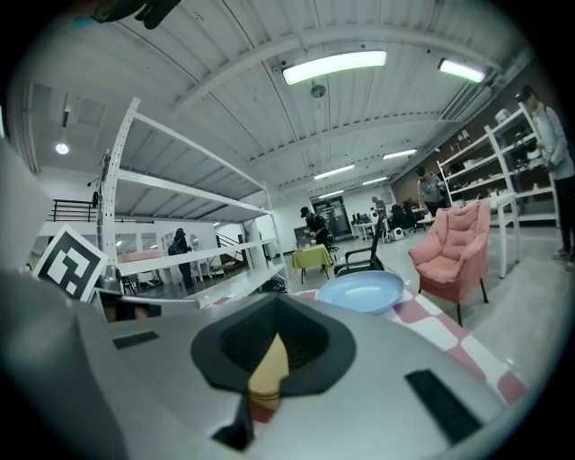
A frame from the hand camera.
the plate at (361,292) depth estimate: 0.37 m
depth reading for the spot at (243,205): 1.36 m
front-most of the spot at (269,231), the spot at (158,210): the spot at (158,210)
